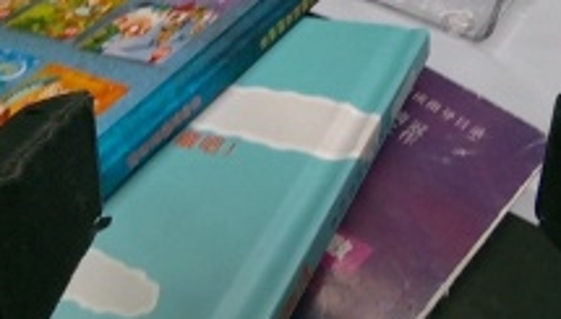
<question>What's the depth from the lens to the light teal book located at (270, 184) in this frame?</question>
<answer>140 millimeters</answer>
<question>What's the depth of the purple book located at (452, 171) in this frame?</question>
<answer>166 millimeters</answer>
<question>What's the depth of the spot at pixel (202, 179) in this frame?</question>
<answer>145 millimeters</answer>
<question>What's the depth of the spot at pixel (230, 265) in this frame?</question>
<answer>125 millimeters</answer>
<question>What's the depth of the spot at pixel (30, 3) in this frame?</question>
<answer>224 millimeters</answer>
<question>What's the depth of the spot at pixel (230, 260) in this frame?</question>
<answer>126 millimeters</answer>
